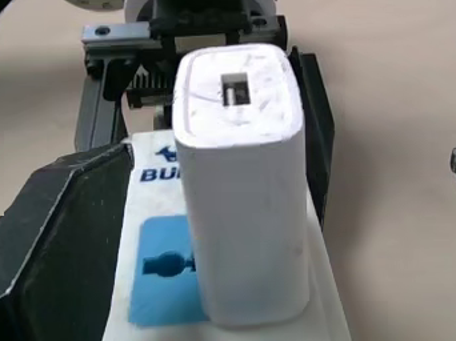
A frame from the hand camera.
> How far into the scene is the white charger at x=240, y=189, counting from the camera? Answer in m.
0.103 metres
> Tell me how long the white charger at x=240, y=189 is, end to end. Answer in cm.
6.3 centimetres
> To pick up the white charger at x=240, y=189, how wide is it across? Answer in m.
0.024 metres
